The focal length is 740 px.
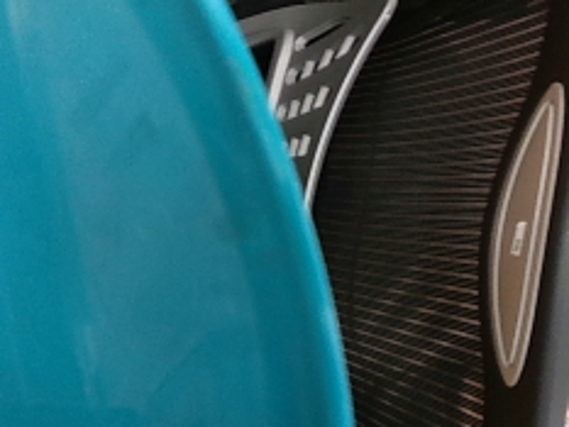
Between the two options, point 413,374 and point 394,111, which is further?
point 394,111

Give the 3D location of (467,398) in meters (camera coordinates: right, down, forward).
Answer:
(0.124, 0.125, 0.503)

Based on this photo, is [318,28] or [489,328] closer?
[489,328]

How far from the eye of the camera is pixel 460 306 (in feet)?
1.748

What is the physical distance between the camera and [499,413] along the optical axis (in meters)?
0.445

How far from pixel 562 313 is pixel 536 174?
81mm

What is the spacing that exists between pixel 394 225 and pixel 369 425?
0.551ft

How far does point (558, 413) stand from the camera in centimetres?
42.6

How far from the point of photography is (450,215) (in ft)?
1.852

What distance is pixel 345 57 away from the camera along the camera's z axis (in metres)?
0.646

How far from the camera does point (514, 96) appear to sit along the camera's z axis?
50.5 centimetres

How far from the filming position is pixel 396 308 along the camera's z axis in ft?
2.004

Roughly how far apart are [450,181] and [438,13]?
0.462 ft

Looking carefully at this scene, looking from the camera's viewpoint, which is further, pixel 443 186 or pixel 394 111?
pixel 394 111

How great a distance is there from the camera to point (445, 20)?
59.5cm

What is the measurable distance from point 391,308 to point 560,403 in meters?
0.206

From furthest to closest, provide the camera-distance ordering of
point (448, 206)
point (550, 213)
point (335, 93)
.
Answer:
1. point (335, 93)
2. point (448, 206)
3. point (550, 213)

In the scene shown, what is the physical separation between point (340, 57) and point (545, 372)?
0.342 m

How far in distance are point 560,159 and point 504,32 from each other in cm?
13.7

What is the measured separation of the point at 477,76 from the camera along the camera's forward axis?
54.9cm

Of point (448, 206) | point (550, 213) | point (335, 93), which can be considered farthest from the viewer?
point (335, 93)

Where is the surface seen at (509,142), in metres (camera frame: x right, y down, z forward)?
(0.136, -0.043, 0.456)

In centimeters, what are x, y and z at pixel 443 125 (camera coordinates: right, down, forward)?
(12.4, -6.8, 58.6)
